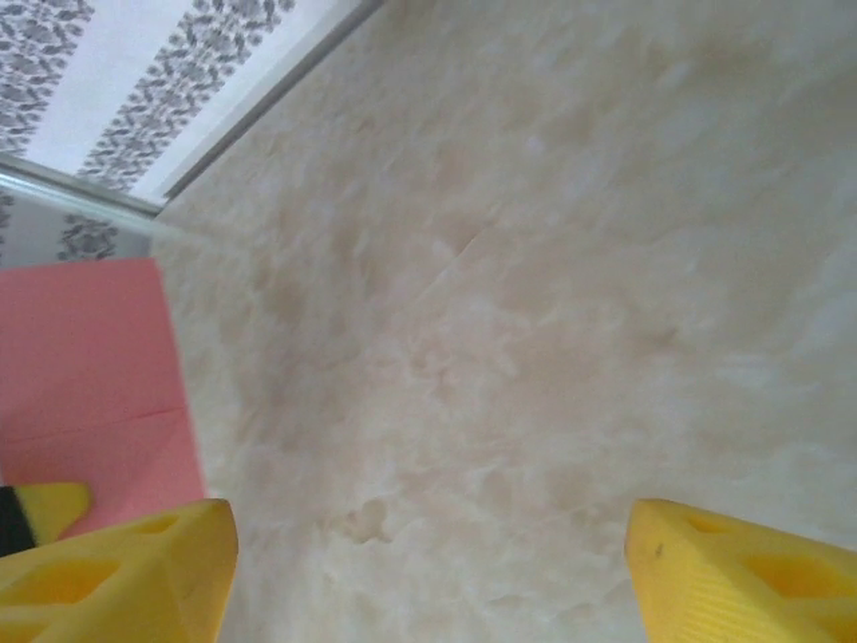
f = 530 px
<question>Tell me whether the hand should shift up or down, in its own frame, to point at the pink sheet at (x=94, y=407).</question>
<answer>down</answer>
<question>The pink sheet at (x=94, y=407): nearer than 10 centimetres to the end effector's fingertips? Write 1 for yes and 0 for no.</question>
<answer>0</answer>
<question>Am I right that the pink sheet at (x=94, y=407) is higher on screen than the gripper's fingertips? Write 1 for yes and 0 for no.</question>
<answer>1</answer>
